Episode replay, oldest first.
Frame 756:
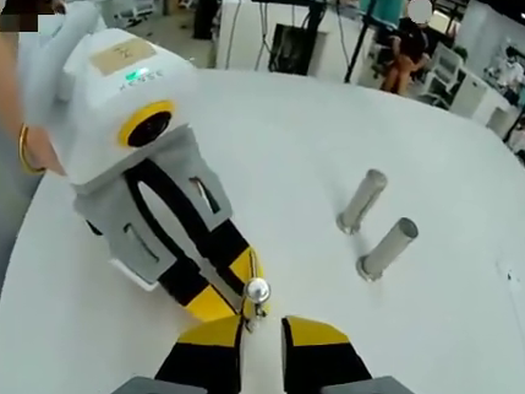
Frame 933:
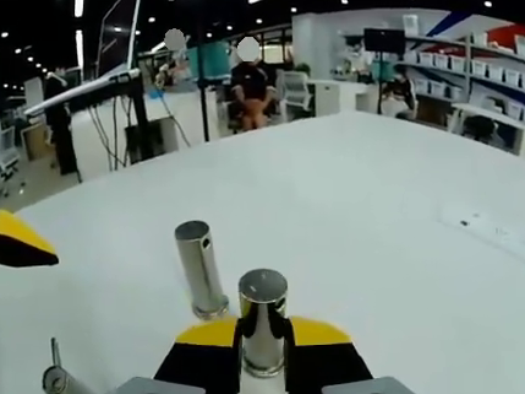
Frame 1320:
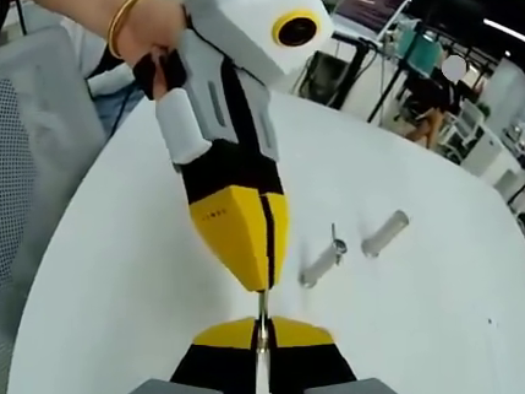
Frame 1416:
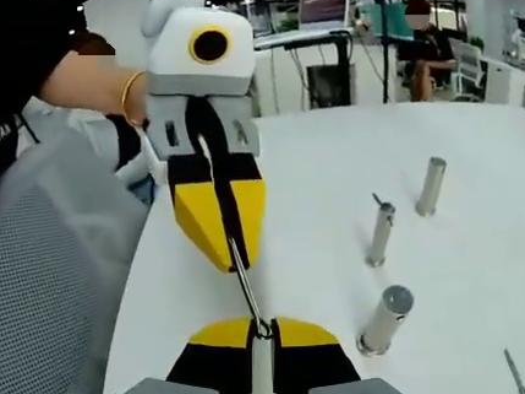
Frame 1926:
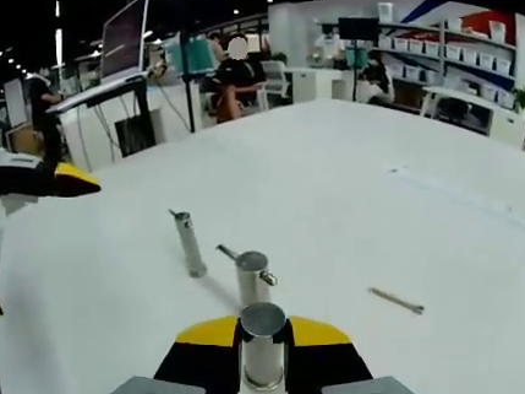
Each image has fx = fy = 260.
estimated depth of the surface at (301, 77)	3.41 m
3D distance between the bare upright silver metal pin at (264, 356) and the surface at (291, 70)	3.93 m
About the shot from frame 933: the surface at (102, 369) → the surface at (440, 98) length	5.57 m
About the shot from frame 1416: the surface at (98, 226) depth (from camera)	0.25 m
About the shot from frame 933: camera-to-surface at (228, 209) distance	0.28 m
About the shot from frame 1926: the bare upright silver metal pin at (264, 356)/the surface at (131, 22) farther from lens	The surface at (131, 22)
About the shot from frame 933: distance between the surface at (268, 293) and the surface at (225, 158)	0.35 m
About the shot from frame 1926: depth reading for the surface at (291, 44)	5.24 m
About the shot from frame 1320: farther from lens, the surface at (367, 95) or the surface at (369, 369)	The surface at (367, 95)
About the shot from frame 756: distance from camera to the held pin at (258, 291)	0.12 m
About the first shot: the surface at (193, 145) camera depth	0.15 m
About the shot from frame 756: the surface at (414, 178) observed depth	0.32 m
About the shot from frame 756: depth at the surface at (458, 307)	0.19 m
